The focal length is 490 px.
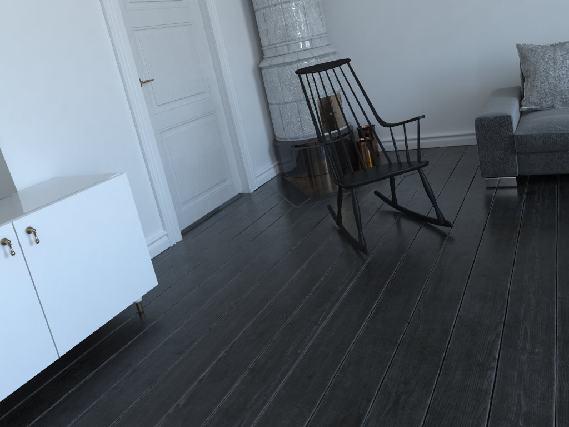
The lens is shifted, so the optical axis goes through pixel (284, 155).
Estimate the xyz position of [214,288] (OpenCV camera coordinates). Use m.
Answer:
(-0.37, 0.72, 2.62)

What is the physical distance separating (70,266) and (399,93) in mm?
3248

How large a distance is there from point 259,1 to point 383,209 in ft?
6.96

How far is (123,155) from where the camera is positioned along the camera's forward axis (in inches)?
122

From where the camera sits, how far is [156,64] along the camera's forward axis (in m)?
3.49

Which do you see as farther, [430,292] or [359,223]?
[359,223]

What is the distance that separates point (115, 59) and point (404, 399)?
2533 mm

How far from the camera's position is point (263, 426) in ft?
5.23

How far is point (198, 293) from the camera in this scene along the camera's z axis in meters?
2.61

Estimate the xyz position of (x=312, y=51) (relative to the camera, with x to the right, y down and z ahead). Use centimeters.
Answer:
(23, -88, 416)

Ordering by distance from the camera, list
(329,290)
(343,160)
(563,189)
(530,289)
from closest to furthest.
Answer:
(530,289) → (329,290) → (563,189) → (343,160)

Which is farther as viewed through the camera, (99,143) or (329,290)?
(99,143)

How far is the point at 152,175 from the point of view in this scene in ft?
10.7

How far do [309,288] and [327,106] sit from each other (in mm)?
2174

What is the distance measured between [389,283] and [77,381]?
143 cm

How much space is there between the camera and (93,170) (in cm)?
290

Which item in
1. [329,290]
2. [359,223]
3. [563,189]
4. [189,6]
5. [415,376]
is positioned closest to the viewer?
[415,376]

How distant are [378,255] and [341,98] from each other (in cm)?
207

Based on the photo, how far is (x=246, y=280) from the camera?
8.65 ft

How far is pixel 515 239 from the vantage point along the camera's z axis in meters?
2.46

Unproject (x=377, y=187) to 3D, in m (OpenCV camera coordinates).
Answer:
(0.70, 0.24, 3.70)

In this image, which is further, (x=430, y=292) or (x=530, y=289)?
(x=430, y=292)

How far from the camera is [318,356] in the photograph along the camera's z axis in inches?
74.3
